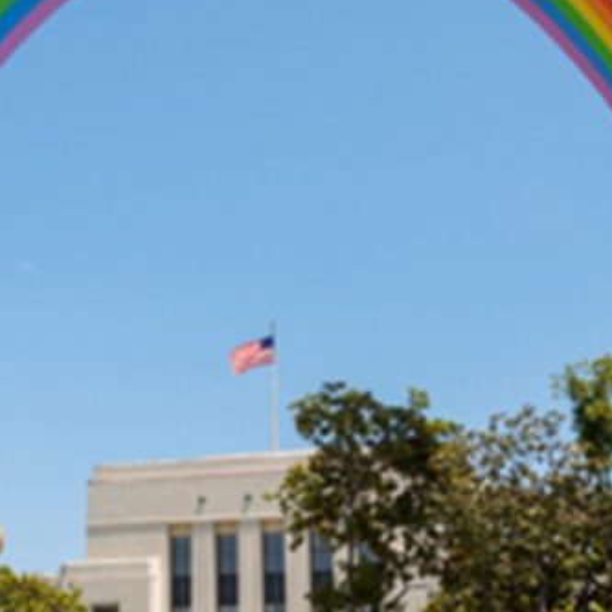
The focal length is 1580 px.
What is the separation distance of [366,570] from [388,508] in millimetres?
1663

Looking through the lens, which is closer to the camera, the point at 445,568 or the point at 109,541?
the point at 445,568

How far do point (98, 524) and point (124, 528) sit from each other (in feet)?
3.82

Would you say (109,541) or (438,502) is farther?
(109,541)

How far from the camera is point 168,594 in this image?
64.6m

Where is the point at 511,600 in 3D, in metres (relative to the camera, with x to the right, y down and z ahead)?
(5.30, 7.58, 40.94)

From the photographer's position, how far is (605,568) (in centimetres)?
4046

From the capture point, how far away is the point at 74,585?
62534 millimetres

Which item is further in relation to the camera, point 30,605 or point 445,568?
point 30,605

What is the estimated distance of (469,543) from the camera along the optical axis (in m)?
39.5

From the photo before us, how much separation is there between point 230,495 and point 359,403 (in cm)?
2532

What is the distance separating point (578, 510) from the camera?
3979cm

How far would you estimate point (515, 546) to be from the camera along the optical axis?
39395 millimetres

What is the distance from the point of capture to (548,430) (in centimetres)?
4058

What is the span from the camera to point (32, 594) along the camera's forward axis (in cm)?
5357

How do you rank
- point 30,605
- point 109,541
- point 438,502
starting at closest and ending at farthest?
point 438,502 < point 30,605 < point 109,541

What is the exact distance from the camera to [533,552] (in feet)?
129

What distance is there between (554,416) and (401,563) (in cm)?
537

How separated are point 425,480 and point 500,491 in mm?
1892

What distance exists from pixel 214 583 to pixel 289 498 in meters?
23.8

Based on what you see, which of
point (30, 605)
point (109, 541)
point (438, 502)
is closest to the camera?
point (438, 502)

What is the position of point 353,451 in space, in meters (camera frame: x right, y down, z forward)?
(1.20, 3.67, 39.98)

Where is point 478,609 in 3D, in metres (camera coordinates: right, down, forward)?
(4.48, 7.87, 41.18)
